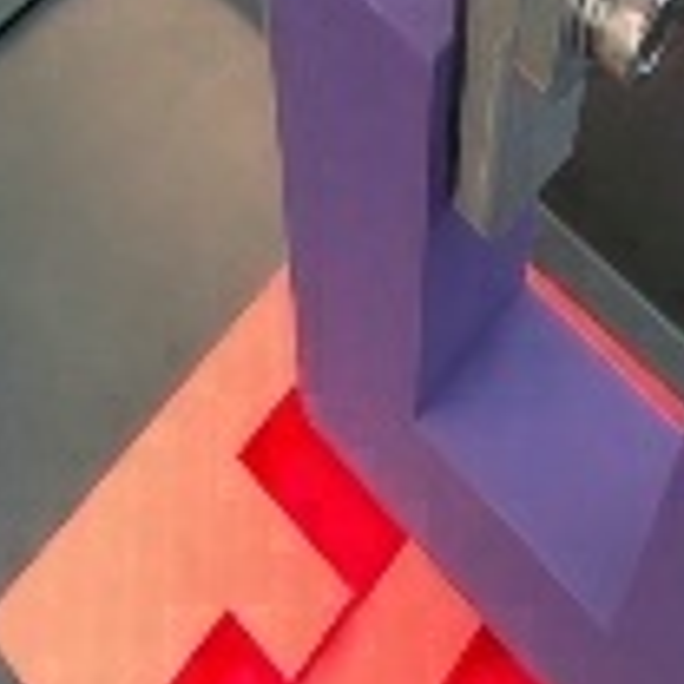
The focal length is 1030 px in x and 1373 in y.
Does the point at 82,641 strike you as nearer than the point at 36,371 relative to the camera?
Yes

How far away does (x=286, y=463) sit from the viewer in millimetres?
422

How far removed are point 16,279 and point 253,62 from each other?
14.9cm

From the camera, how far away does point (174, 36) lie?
552 mm

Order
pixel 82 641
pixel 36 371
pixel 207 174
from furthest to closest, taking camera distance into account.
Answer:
pixel 207 174 → pixel 36 371 → pixel 82 641

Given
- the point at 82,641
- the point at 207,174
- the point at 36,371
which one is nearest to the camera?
the point at 82,641

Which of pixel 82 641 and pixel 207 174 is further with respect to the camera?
pixel 207 174

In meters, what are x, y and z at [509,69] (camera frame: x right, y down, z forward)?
(0.020, -0.025, 0.122)

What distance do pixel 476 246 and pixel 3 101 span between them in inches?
16.93

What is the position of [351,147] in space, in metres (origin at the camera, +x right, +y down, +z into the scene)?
(0.001, -0.021, 0.148)

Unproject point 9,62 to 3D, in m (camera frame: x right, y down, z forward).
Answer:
(-0.177, -0.112, 0.546)

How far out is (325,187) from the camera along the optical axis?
15.9cm

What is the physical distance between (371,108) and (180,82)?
41.8 centimetres

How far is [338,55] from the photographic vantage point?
138 mm

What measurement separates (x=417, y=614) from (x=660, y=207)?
184 mm

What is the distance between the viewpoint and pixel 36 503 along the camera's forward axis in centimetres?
44.9

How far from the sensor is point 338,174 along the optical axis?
6.09 inches

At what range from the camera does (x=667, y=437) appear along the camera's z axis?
7.04 inches

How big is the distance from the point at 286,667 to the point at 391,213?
9.50 inches

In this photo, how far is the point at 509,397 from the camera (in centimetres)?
18.2

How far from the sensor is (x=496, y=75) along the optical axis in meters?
0.12

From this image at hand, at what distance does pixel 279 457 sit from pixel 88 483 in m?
0.09
